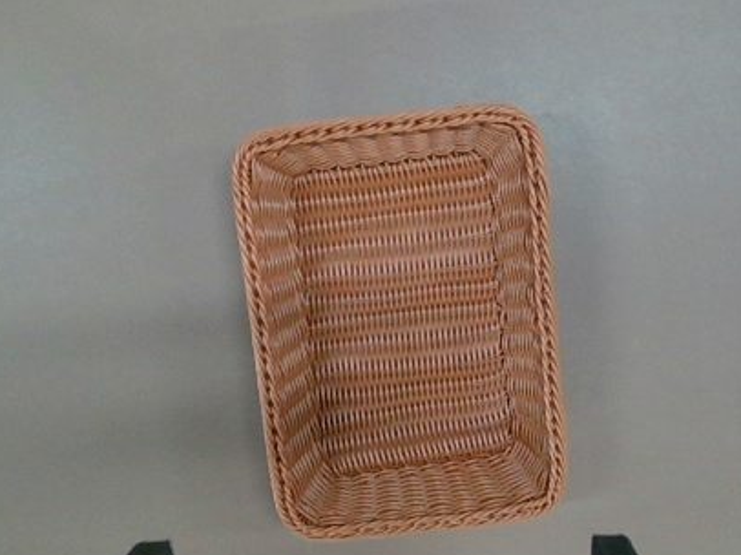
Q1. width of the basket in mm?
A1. 241 millimeters.

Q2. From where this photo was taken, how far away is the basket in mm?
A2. 612 millimeters.

